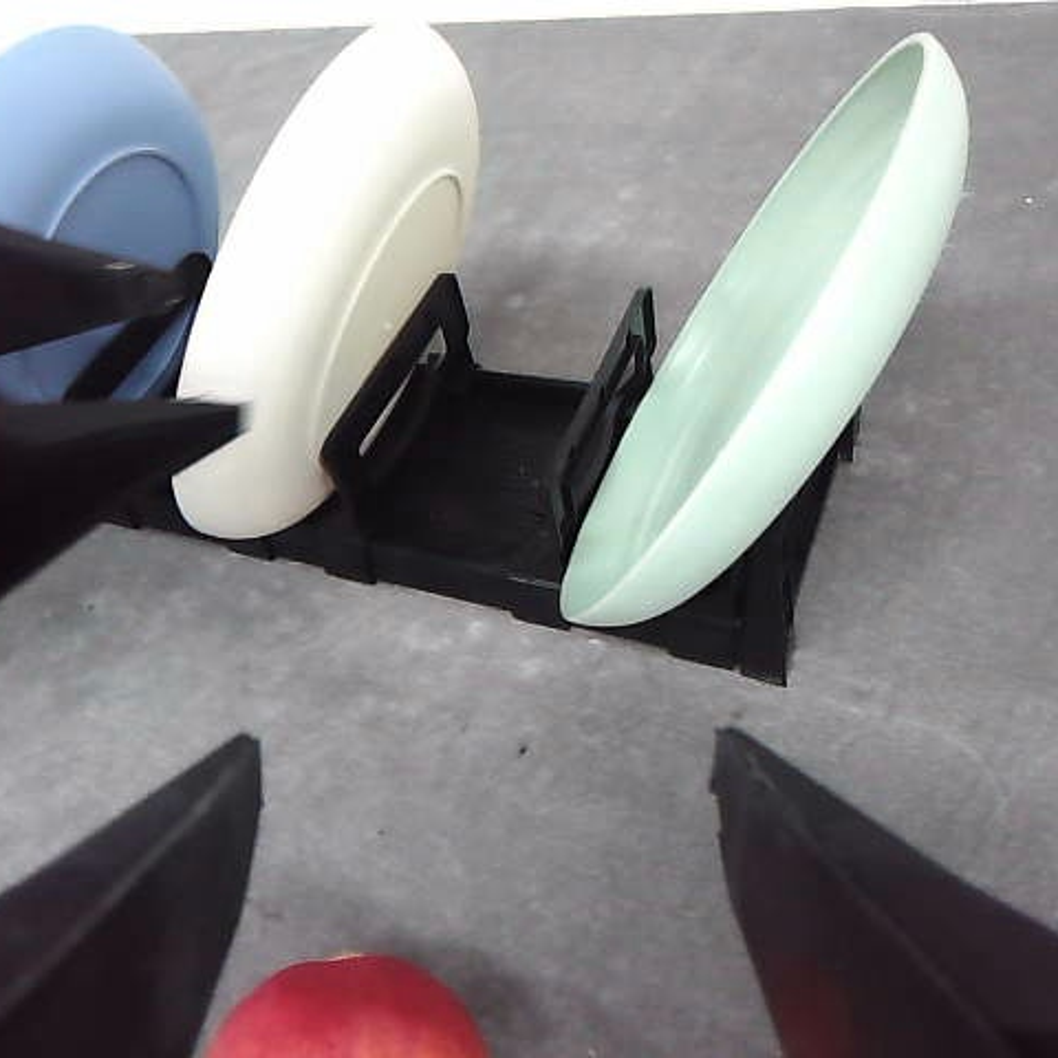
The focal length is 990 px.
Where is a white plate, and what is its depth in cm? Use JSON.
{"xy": [355, 210], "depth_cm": 30.5}
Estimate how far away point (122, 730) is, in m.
0.397
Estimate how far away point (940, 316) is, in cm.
43.8
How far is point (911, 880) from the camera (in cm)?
8.8
